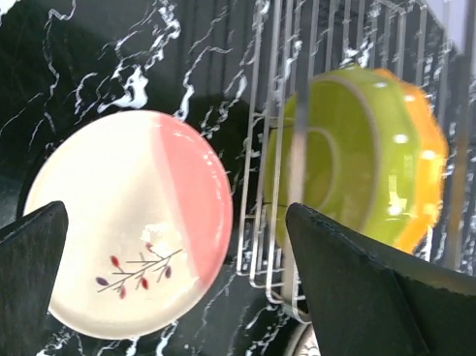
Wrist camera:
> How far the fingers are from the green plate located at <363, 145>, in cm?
Roughly 18.8 centimeters.
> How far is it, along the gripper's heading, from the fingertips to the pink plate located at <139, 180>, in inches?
Roughly 5.3 inches.
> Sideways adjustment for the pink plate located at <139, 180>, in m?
0.041 meters left.
